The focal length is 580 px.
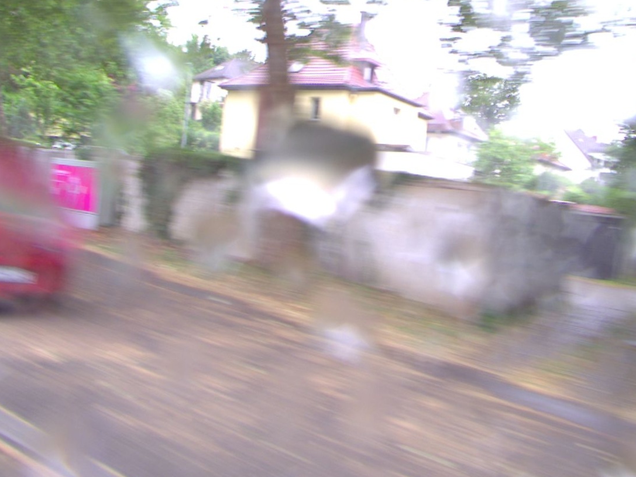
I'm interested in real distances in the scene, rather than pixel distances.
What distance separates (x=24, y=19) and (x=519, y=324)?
22.4 m

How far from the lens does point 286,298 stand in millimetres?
8976

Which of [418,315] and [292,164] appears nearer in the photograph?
[418,315]

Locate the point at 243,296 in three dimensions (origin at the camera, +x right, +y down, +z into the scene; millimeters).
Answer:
(-1117, 845, 9145)

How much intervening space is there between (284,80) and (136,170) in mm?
6258

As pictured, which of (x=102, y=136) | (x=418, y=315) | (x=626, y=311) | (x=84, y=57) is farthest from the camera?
(x=84, y=57)

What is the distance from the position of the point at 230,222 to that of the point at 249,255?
888mm

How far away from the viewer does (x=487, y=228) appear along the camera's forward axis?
9.29 meters

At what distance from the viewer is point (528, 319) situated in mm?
10919

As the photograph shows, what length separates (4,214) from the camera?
6007 mm

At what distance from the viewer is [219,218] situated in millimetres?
12911

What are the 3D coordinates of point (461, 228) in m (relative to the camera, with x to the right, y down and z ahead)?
(2.38, -0.16, 9.35)

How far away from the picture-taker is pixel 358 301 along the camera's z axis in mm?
9188

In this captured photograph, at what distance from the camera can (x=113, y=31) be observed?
18.3 m

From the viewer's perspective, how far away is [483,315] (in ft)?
30.9

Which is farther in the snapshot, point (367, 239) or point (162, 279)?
point (367, 239)

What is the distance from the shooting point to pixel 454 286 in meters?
9.41

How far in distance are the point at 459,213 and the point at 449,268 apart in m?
0.90

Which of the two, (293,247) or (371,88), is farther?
(371,88)

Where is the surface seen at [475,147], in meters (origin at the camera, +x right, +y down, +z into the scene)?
(14.82, -8.17, 52.46)

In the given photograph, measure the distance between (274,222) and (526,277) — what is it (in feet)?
17.0

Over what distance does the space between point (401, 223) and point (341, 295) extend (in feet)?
5.64

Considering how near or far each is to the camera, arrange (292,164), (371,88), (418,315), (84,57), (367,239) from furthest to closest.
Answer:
(371,88) → (84,57) → (367,239) → (292,164) → (418,315)
